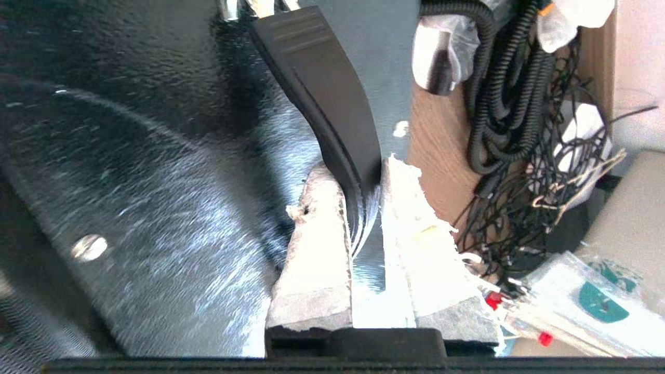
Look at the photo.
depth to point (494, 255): 33.2 inches
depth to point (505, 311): 29.0 inches
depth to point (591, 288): 26.2 inches
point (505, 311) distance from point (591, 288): 6.7 inches
